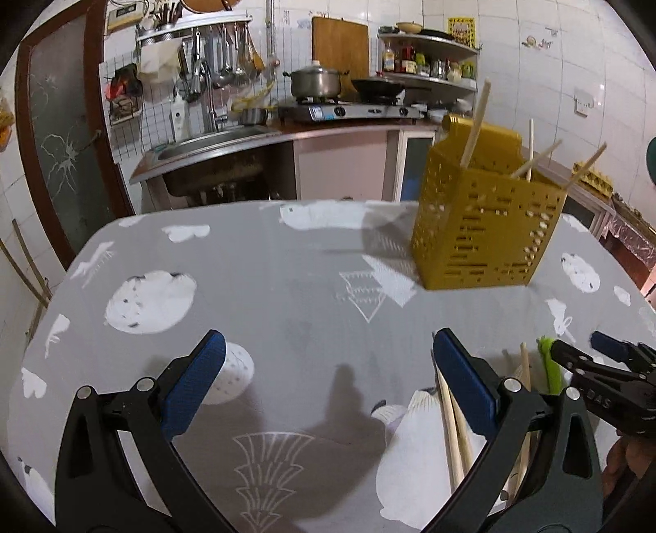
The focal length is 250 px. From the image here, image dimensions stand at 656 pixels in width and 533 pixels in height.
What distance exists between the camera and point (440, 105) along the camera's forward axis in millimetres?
1550

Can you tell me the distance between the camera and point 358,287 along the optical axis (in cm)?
24.4

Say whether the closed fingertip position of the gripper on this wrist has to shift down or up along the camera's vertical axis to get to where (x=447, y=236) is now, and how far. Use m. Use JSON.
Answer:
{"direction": "up", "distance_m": 0.056}

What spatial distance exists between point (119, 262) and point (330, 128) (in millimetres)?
898

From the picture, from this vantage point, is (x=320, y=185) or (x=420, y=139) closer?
(x=320, y=185)

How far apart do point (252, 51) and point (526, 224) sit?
4.714 feet

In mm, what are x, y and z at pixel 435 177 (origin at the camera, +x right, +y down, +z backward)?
(101, -79, -215)

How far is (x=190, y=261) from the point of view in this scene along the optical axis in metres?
0.271

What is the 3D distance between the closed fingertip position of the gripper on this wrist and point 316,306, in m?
0.096

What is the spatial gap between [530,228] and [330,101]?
115.9cm

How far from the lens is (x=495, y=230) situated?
7.81 inches

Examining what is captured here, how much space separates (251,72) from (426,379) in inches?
57.13

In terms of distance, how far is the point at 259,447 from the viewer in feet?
0.422

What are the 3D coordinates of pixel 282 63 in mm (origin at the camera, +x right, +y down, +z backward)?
(-258, -1123, -1103)

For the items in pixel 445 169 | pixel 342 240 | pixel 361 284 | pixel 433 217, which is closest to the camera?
pixel 445 169

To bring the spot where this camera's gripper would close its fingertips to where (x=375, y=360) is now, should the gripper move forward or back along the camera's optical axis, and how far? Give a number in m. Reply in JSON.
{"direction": "forward", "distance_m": 0.054}

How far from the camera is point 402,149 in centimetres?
120.1

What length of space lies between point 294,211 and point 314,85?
3.136 feet

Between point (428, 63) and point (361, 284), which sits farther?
point (428, 63)

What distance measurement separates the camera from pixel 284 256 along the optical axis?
279 millimetres

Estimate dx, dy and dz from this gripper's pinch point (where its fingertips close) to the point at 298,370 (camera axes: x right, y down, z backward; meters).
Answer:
(-0.022, 0.047, -0.047)

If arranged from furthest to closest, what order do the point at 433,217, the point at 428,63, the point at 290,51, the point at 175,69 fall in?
the point at 428,63, the point at 290,51, the point at 175,69, the point at 433,217

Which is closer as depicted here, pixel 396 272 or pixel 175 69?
pixel 396 272

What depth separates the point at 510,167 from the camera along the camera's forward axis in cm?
22.8

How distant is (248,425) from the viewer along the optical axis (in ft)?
0.460

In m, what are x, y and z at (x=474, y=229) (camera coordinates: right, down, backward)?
(0.133, -0.029, -0.201)

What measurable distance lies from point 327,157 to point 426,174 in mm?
888
